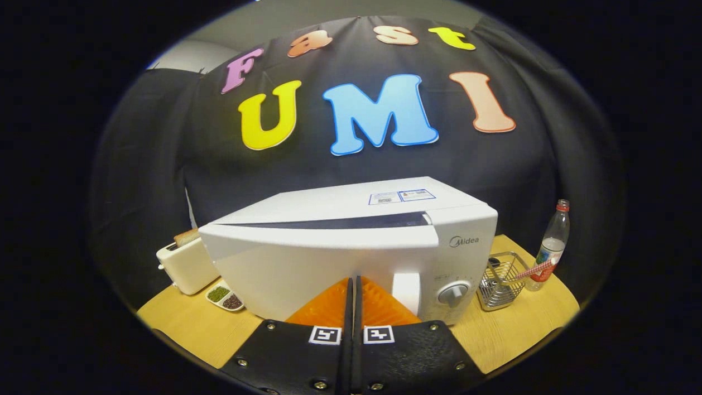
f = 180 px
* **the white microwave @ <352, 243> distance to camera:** 13.8 cm.
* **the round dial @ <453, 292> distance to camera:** 15.0 cm.
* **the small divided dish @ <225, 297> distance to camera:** 32.1 cm.
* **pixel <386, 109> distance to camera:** 52.5 cm.
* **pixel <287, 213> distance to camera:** 22.7 cm.
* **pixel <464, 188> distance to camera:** 47.9 cm.
